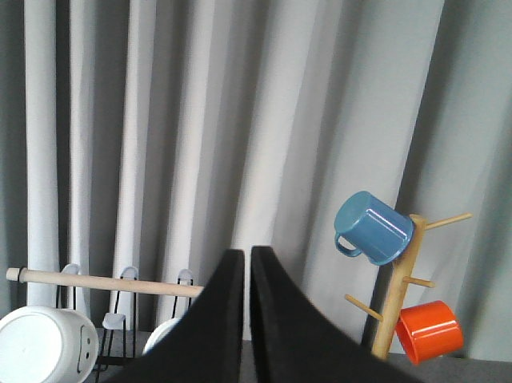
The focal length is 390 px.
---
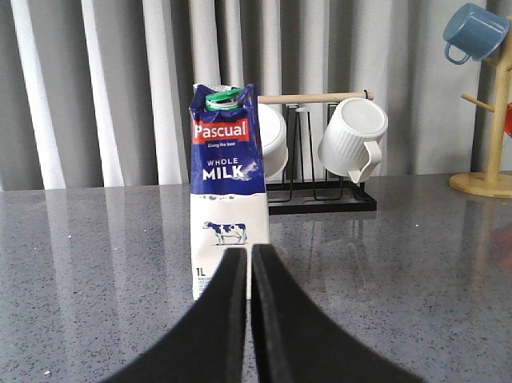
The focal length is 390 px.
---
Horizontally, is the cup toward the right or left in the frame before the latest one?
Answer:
right
